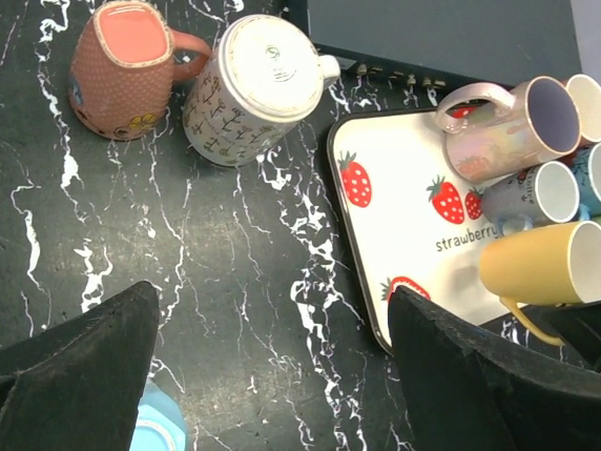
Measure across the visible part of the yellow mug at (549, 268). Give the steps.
Real size ≈ 11.5 cm
Edges: (509, 309), (596, 222)
Size in pixels = sqrt((596 - 509)^2 + (309 - 222)^2) = 123 px
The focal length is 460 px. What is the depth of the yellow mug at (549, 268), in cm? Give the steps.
Depth = focal length * real size / size in pixels = 460 * 11.5 / 123 = 43.0 cm
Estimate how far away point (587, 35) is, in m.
0.712
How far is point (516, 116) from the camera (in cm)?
45.7
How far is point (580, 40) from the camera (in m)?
0.723
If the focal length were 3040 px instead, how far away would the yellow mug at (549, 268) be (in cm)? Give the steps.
Depth = focal length * real size / size in pixels = 3040 * 11.5 / 123 = 284.2 cm
